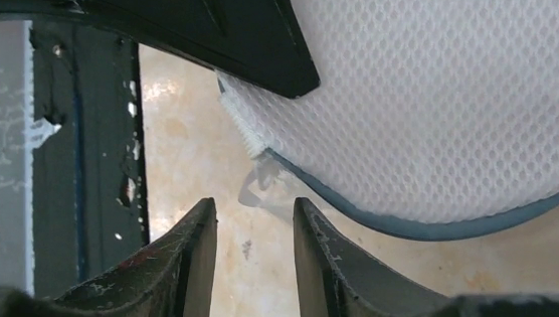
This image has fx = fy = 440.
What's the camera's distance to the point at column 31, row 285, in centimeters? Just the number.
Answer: 35.1
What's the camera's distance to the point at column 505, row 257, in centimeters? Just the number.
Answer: 21.2
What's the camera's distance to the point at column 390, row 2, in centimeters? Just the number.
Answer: 14.3
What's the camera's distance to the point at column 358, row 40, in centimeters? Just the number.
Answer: 14.7
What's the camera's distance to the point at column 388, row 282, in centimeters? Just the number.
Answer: 8.1
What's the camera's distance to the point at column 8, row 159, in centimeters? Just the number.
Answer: 37.9
